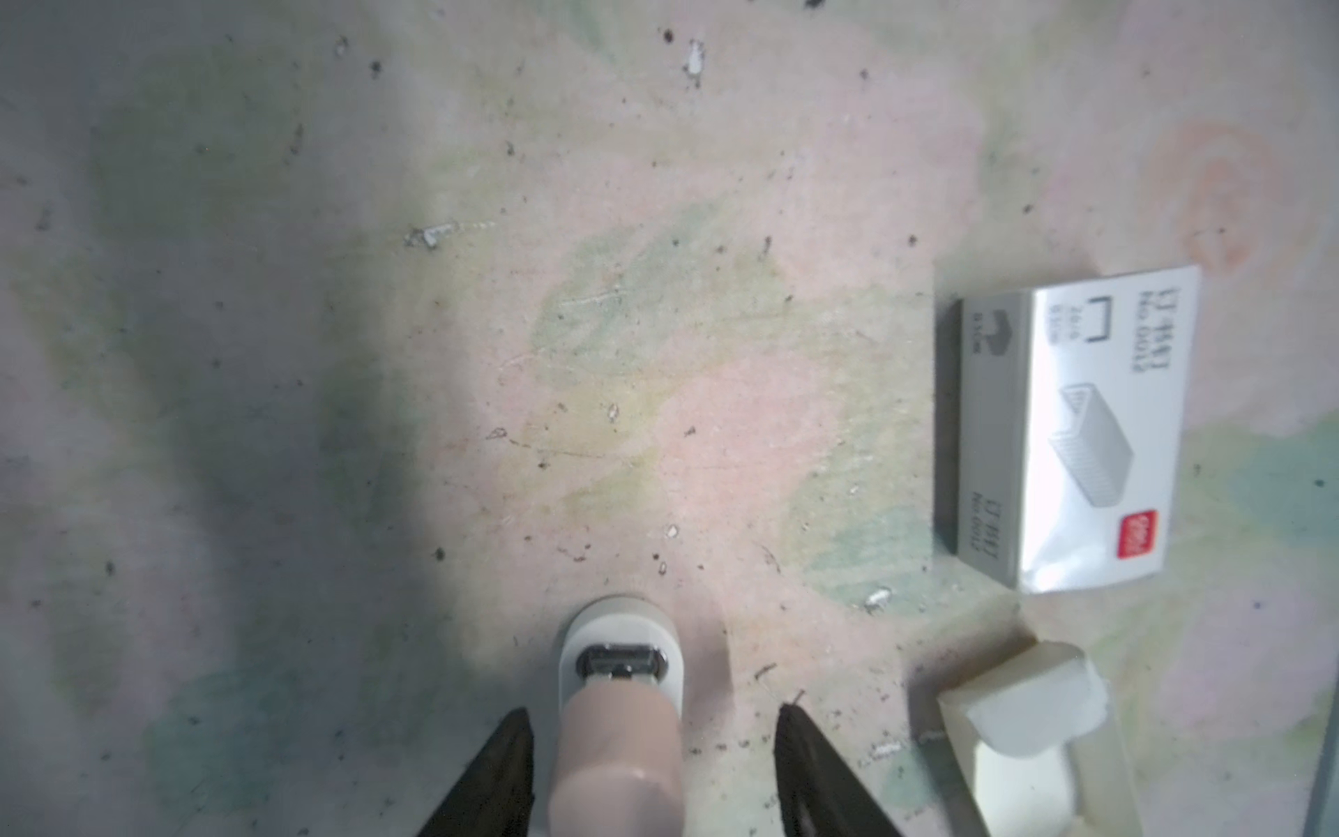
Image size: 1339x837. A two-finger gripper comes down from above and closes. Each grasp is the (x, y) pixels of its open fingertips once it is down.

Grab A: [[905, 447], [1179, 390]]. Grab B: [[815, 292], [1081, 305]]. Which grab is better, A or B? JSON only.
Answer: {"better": "A", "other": "finger_hits_object"}

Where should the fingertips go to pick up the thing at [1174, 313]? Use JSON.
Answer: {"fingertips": [[876, 477], [1206, 398]]}

